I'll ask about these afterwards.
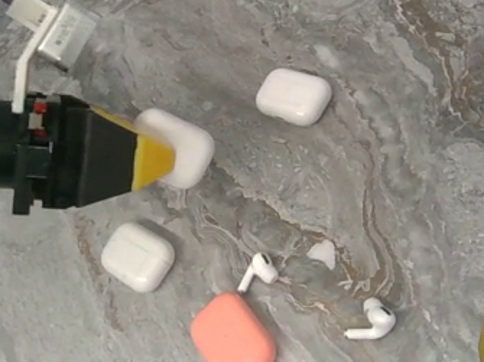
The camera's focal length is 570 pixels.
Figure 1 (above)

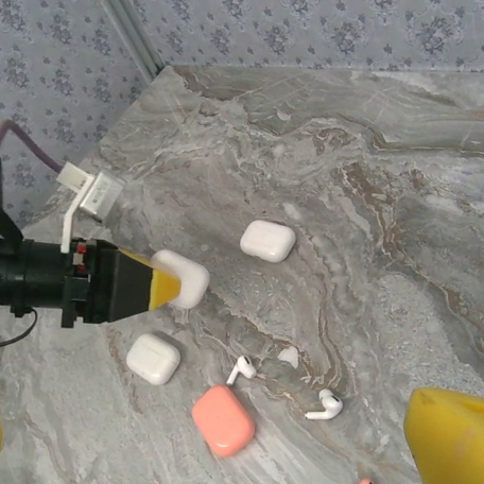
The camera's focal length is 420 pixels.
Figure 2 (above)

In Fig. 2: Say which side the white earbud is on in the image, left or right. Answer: Right.
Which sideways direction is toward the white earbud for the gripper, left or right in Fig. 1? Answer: Right.
